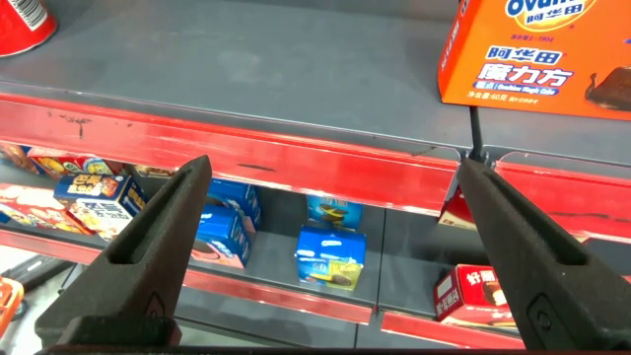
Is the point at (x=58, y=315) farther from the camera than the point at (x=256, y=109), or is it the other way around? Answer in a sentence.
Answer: When the point at (x=58, y=315) and the point at (x=256, y=109) are compared by camera distance, the farther is the point at (x=256, y=109).
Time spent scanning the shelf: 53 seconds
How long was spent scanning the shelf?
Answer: Scanning the shelf took 53 seconds.
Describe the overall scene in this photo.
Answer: Two dark gripper fingers reach toward grey shelves with red front edges. The upper shelf holds a large orange package and a red cylindrical item, while the lower shelf holds several small blue and red packages. Part of the floor is visible at the lower left.
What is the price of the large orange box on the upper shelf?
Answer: Can't tell from the photo.
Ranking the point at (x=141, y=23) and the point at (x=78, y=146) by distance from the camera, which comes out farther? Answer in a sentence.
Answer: Seen from the camera, of the point at (x=141, y=23) and the point at (x=78, y=146) the further one is the point at (x=141, y=23).
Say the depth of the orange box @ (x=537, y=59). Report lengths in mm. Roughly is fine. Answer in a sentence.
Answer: The camera is separated from the orange box @ (x=537, y=59) by 177mm.
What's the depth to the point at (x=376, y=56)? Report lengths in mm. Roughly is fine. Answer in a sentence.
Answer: The distance between the lens and the point at (x=376, y=56) is 244mm.
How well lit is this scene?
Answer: Brightly and clearly lit.
